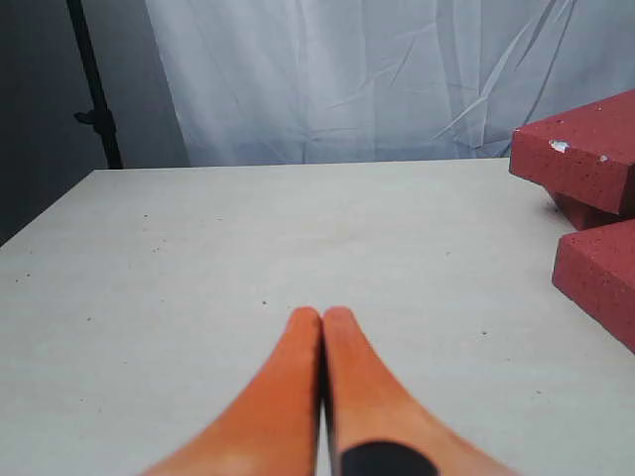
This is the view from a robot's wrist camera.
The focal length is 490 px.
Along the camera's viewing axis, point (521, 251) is 47 centimeters out.
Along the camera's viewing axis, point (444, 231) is 52 centimeters out.
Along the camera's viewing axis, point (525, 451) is 29 centimeters out.
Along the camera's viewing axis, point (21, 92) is 75 centimeters out.
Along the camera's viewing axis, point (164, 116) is 73 centimeters out.
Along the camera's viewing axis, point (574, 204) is 49 centimeters out.
